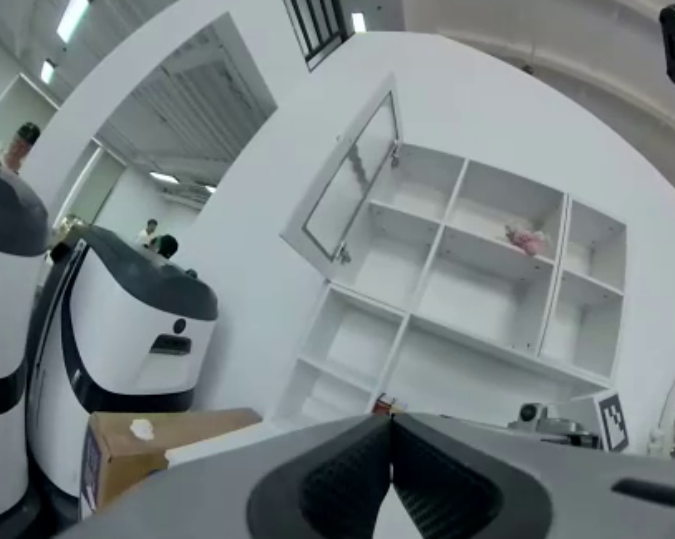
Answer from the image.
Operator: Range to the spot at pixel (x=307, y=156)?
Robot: 142.3 cm
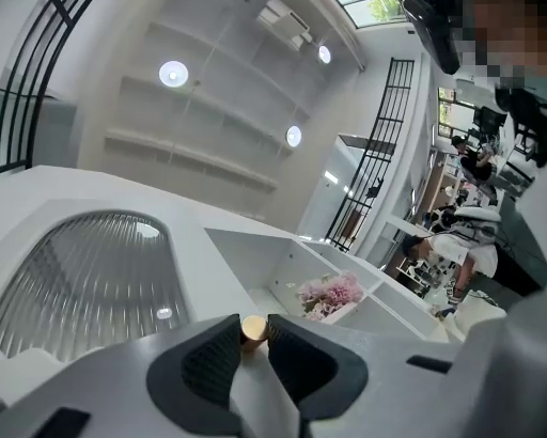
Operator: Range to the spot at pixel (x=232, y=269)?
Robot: 46.4 cm
